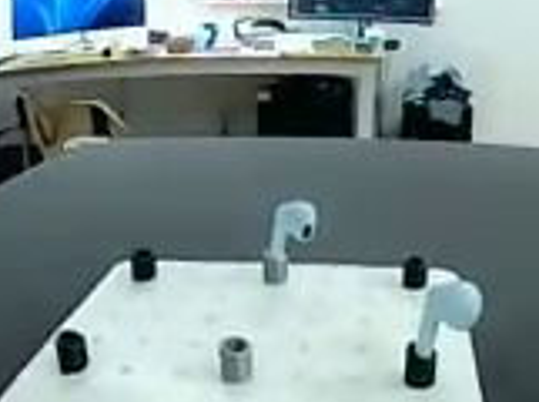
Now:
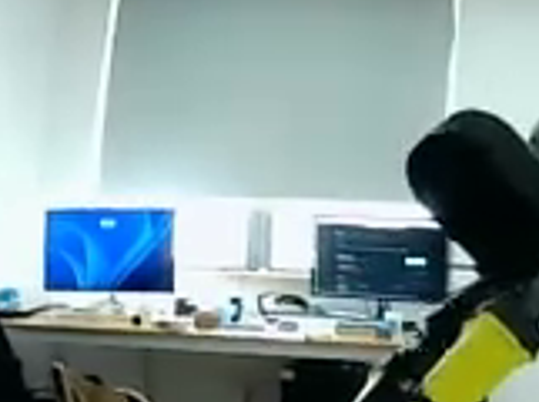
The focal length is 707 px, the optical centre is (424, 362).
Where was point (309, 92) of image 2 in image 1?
out of view
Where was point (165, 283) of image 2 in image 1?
[137, 16]
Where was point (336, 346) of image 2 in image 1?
[313, 61]
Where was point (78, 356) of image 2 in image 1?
[47, 92]
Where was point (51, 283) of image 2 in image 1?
[19, 31]
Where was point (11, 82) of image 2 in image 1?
out of view
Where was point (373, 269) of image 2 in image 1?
out of view
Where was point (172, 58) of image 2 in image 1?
out of view
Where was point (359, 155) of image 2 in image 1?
out of view
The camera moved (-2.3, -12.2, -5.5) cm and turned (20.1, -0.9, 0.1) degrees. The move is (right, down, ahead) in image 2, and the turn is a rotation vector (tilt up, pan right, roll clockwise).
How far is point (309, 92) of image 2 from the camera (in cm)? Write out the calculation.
In image 1: out of view, so can't triangulate
Estimated depth ≈ 275.1 cm
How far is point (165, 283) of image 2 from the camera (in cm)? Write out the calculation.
In image 1: (137, 16)
Lens distortion: too large to triangulate
Estimated depth ≈ 270.3 cm
